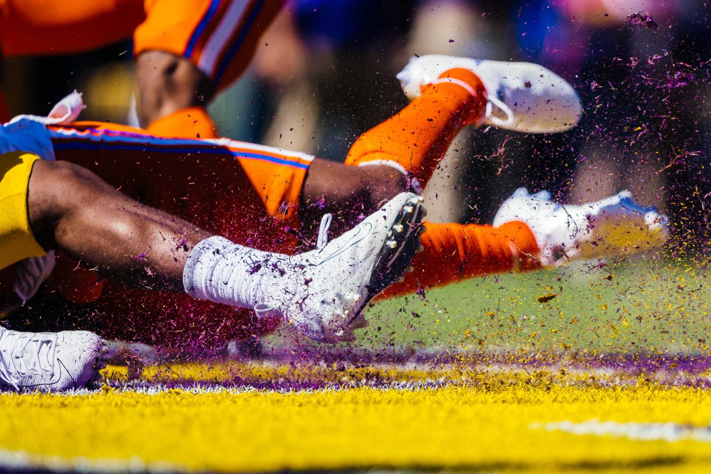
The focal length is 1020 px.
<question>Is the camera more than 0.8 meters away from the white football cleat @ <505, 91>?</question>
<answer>yes</answer>
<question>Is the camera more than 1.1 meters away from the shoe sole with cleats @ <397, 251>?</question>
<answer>yes</answer>
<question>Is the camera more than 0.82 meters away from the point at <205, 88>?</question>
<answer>yes</answer>
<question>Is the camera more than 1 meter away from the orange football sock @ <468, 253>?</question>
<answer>yes</answer>
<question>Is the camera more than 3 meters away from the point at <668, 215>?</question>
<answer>no</answer>
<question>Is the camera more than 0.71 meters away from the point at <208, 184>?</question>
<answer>yes</answer>
